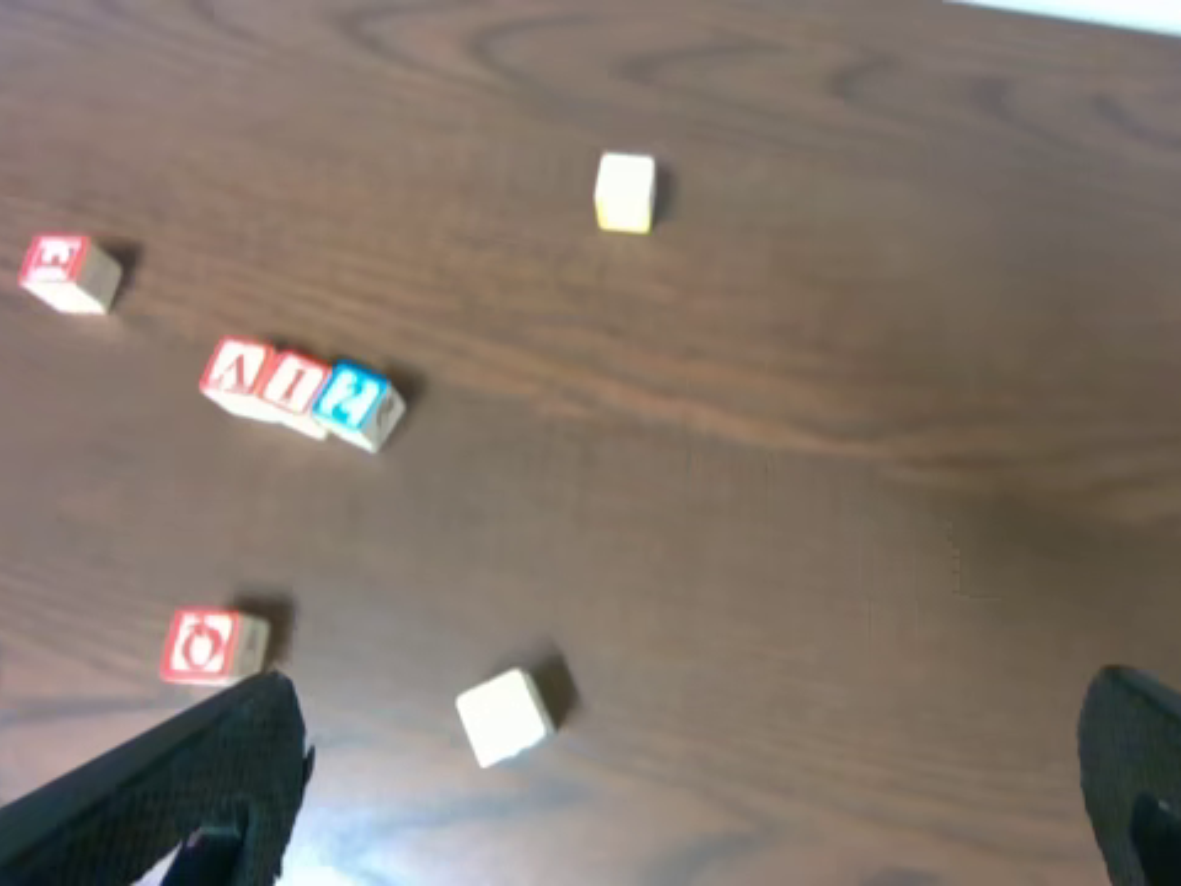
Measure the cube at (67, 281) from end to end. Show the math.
Physical span ≈ 4.4 cm
Opposite edges: (58, 308), (85, 236)
Span in the image = √((85 - 58)² + (308 - 236)²) = 77 px
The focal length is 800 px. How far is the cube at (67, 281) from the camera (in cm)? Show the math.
Depth = focal length × physical span / span in the image = 800 × 4.4 / 77 = 45.7 cm
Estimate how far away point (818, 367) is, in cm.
43.9
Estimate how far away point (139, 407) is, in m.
0.431
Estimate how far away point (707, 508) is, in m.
0.410
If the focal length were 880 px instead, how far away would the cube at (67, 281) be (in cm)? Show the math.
Depth = focal length × physical span / span in the image = 880 × 4.4 / 77 = 50.3 cm
